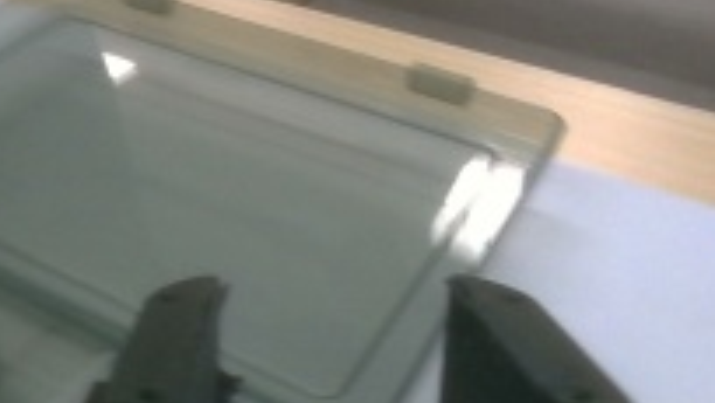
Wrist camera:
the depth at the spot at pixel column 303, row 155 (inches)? 11 inches.
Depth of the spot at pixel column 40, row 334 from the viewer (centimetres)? 17 centimetres.
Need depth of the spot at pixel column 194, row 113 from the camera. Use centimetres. 28 centimetres.
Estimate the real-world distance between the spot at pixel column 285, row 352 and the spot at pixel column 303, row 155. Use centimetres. 9 centimetres.
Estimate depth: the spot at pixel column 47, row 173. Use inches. 10 inches.
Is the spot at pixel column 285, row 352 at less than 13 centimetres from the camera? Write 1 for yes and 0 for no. 0
